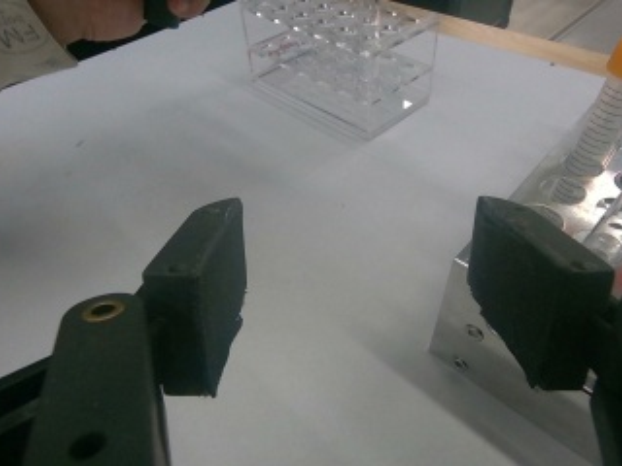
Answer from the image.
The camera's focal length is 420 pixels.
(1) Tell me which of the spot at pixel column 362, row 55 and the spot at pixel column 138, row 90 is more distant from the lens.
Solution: Of the spot at pixel column 362, row 55 and the spot at pixel column 138, row 90, the more remote from the camera is the spot at pixel column 138, row 90.
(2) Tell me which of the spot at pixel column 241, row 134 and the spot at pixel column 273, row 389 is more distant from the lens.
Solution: Of the spot at pixel column 241, row 134 and the spot at pixel column 273, row 389, the more remote from the camera is the spot at pixel column 241, row 134.
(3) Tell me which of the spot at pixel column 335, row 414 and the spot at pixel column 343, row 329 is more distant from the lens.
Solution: Of the spot at pixel column 335, row 414 and the spot at pixel column 343, row 329, the more remote from the camera is the spot at pixel column 343, row 329.
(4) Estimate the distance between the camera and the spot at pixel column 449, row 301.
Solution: The z-distance from the camera to the spot at pixel column 449, row 301 is 17.5 cm.
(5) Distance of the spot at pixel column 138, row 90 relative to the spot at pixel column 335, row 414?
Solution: The spot at pixel column 138, row 90 lies at a distance from the spot at pixel column 335, row 414 of about 36.4 cm.
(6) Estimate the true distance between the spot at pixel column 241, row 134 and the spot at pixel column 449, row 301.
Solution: Measured in 3D, the distance from the spot at pixel column 241, row 134 to the spot at pixel column 449, row 301 is 24.2 cm.
